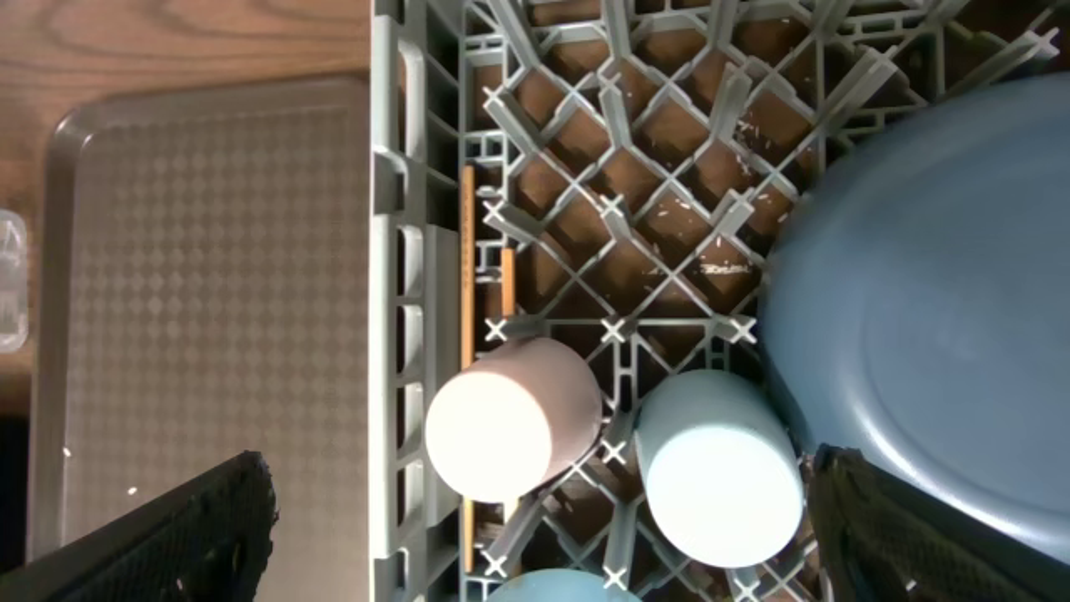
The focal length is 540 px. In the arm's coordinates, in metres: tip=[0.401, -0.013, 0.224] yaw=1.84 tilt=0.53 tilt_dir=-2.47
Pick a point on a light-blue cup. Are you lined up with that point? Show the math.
Light-blue cup: at (719, 465)
Spot straight below the gripper: (619, 382)
Error right in the image ~ 0.045 m
Error up in the image ~ -0.022 m
Image right, in the arm's axes = (cos(yaw), sin(yaw)) = (cos(1.84), sin(1.84)) = (-0.266, 0.964)
Image up, in the arm's axes = (-sin(yaw), cos(yaw)) = (-0.964, -0.266)
Move = error right * image right + error up * image up = 0.045 * (-0.266, 0.964) + (-0.022) * (-0.964, -0.266) = (0.009, 0.049) m
Goal = tip + move = (0.401, -0.013) + (0.009, 0.049) = (0.410, 0.036) m
Distance to move = sqrt(0.009**2 + 0.049**2) = 0.050 m
Lined up (within 0.02 m)? 0.050 >= 0.02, so no
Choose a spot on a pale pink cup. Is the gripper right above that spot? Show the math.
Pale pink cup: at (509, 417)
Spot straight below the gripper: (619, 382)
Error right in the image ~ -0.038 m
Error up in the image ~ -0.006 m
Image right, in the arm's axes = (cos(yaw), sin(yaw)) = (cos(1.84), sin(1.84)) = (-0.266, 0.964)
Image up, in the arm's axes = (-sin(yaw), cos(yaw)) = (-0.964, -0.266)
Move = error right * image right + error up * image up = -0.038 * (-0.266, 0.964) + (-0.006) * (-0.964, -0.266) = (0.016, -0.035) m
Goal = tip + move = (0.401, -0.013) + (0.016, -0.035) = (0.417, -0.048) m
Distance to move = sqrt(0.016**2 + (-0.035)**2) = 0.038 m
Lined up (within 0.02 m)? 0.038 >= 0.02, so no
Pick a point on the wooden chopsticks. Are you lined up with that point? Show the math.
Wooden chopsticks: at (465, 266)
Spot straight below the gripper: (619, 382)
Error right in the image ~ -0.088 m
Error up in the image ~ 0.067 m
Image right, in the arm's axes = (cos(yaw), sin(yaw)) = (cos(1.84), sin(1.84)) = (-0.266, 0.964)
Image up, in the arm's axes = (-sin(yaw), cos(yaw)) = (-0.964, -0.266)
Move = error right * image right + error up * image up = -0.088 * (-0.266, 0.964) + 0.067 * (-0.964, -0.266) = (-0.041, -0.103) m
Goal = tip + move = (0.401, -0.013) + (-0.041, -0.103) = (0.360, -0.116) m
Distance to move = sqrt((-0.041)**2 + (-0.103)**2) = 0.111 m
Lined up (within 0.02 m)? 0.111 >= 0.02, so no
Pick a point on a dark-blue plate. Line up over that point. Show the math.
Dark-blue plate: at (937, 318)
Spot straight below the gripper: (619, 382)
Error right in the image ~ 0.121 m
Error up in the image ~ 0.034 m
Image right, in the arm's axes = (cos(yaw), sin(yaw)) = (cos(1.84), sin(1.84)) = (-0.266, 0.964)
Image up, in the arm's axes = (-sin(yaw), cos(yaw)) = (-0.964, -0.266)
Move = error right * image right + error up * image up = 0.121 * (-0.266, 0.964) + 0.034 * (-0.964, -0.266) = (-0.065, 0.108) m
Goal = tip + move = (0.401, -0.013) + (-0.065, 0.108) = (0.336, 0.095) m
Distance to move = sqrt((-0.065)**2 + 0.108**2) = 0.126 m
Lined up to begin with (within 0.02 m)? 0.126 >= 0.02, so no
